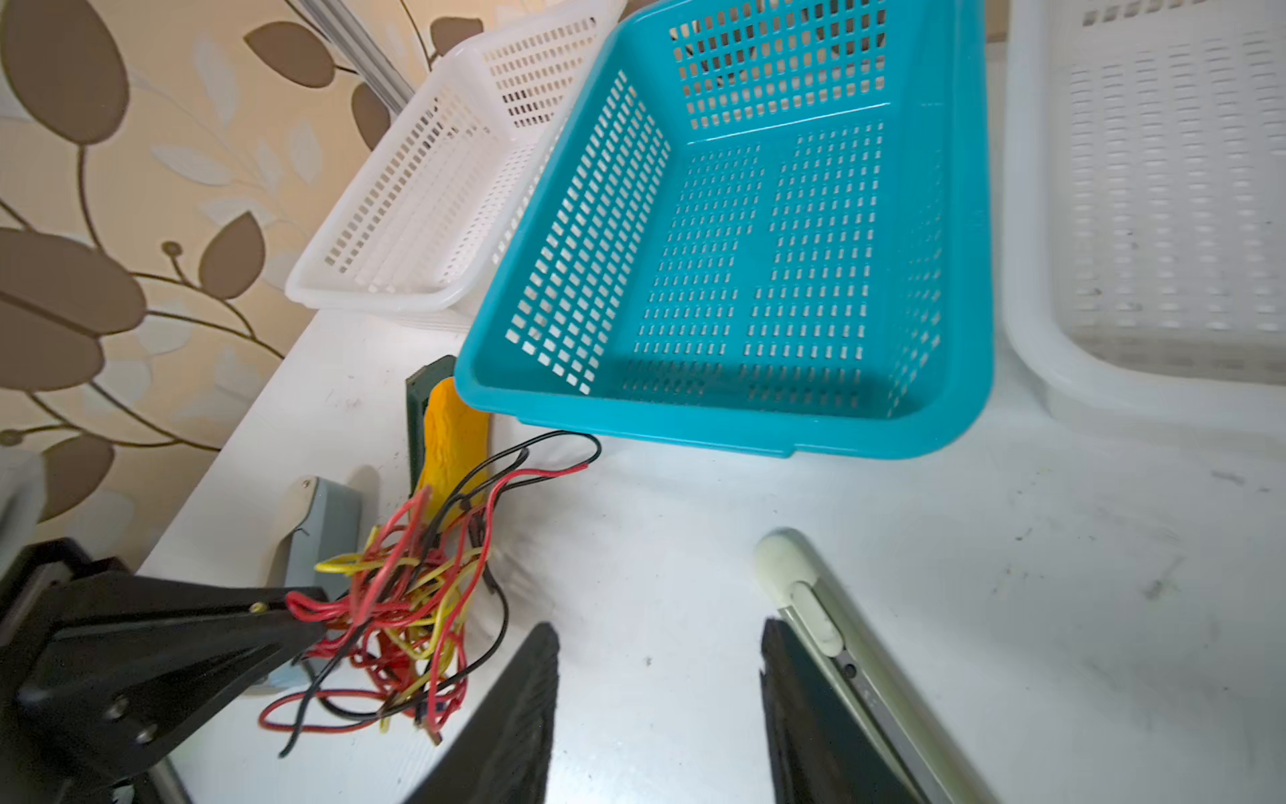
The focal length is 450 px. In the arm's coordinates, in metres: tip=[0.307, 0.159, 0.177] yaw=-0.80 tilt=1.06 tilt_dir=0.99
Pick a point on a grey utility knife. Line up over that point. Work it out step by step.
Grey utility knife: at (811, 598)
Where the gripper would land: (776, 670)
Offset right in the image ≈ 0.024 m
Offset up in the image ≈ 0.029 m
Image right, in the arm's axes = (cos(yaw), sin(yaw)) = (cos(-0.80), sin(-0.80)) = (0.697, -0.717)
Image up, in the arm's axes = (-sin(yaw), cos(yaw)) = (0.717, 0.697)
Move = offset right · image right + offset up · image up = 0.024 · (0.697, -0.717) + 0.029 · (0.717, 0.697) = (0.038, 0.003) m
Goal = tip + move = (0.307, 0.159) + (0.038, 0.003) = (0.345, 0.162) m
Distance to move = √(0.038² + 0.003²) = 0.038 m
Already lined up (within 0.02 m)? 0.038 ≥ 0.02, so no
